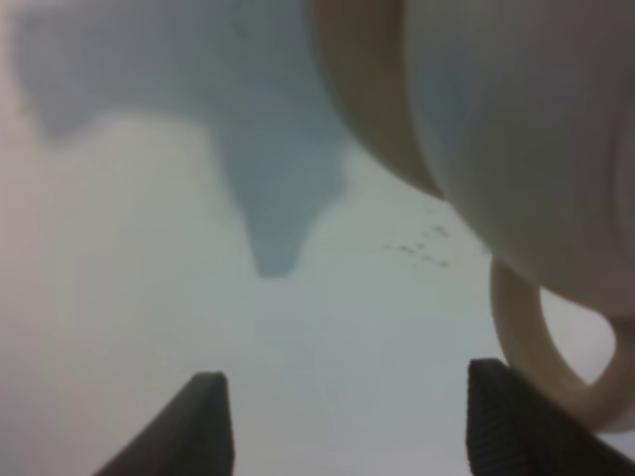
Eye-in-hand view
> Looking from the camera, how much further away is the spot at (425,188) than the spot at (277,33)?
Approx. 0.027 meters
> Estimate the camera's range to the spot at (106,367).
Approx. 0.173 meters
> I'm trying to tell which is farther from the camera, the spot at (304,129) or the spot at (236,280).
The spot at (236,280)
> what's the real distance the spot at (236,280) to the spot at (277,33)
Approx. 0.065 meters
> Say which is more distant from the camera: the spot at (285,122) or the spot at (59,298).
The spot at (59,298)
